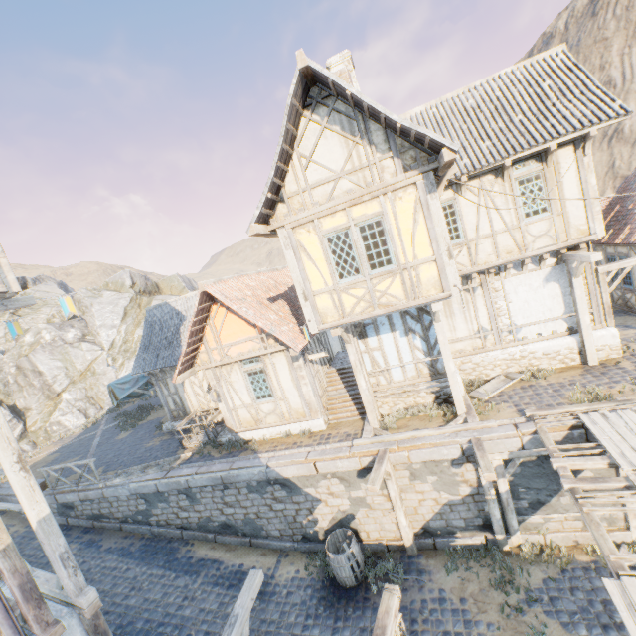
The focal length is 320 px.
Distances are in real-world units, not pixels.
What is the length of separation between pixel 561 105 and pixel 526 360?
7881mm

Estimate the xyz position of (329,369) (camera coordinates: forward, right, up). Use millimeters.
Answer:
(13609, 489, -2190)

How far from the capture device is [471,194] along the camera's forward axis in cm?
1001

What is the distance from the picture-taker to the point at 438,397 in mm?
10672

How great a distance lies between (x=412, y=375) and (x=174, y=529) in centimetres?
1070

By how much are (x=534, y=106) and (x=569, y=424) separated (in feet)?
30.5

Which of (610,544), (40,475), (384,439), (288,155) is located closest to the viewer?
(610,544)

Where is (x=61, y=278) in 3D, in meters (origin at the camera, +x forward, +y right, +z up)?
(79.69, -64.37, 9.84)

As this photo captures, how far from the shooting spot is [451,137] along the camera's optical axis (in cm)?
1042

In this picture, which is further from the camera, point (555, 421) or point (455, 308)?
point (455, 308)

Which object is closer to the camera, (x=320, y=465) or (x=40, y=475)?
(x=320, y=465)

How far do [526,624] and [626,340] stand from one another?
960 cm

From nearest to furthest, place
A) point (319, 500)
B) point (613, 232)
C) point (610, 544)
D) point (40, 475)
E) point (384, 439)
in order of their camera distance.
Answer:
point (610, 544)
point (384, 439)
point (319, 500)
point (613, 232)
point (40, 475)

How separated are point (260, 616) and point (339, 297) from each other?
9242 millimetres

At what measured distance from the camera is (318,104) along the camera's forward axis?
7637 millimetres

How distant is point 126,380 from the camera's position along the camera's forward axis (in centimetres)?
1736

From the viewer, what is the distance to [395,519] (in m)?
9.70

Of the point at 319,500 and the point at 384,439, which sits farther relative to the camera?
the point at 319,500

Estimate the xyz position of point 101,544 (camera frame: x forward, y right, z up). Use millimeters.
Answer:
(12266, -8337, -8720)

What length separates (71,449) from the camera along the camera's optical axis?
1870 cm

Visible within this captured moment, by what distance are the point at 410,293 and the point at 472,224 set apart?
4.07 meters

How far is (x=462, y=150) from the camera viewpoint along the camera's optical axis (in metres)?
10.0

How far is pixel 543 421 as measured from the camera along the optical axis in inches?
324
